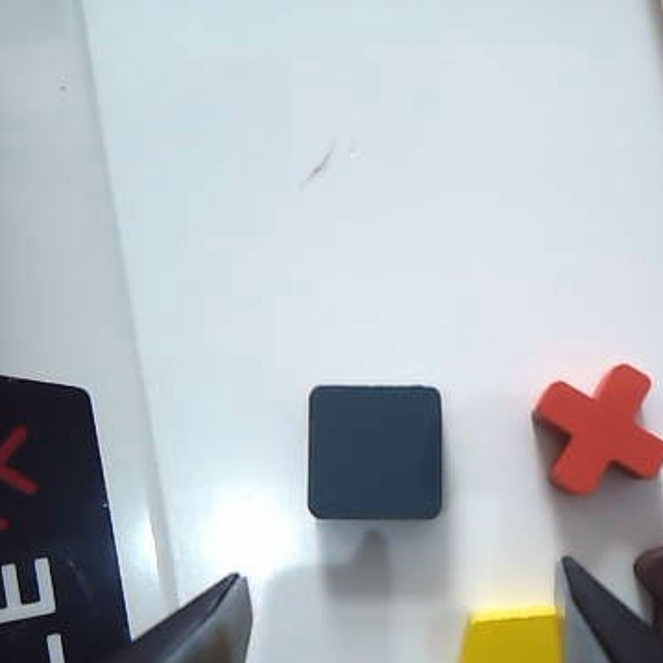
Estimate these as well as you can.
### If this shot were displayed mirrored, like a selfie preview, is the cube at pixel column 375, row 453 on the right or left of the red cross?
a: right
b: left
a

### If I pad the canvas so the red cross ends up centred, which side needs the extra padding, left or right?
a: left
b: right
b

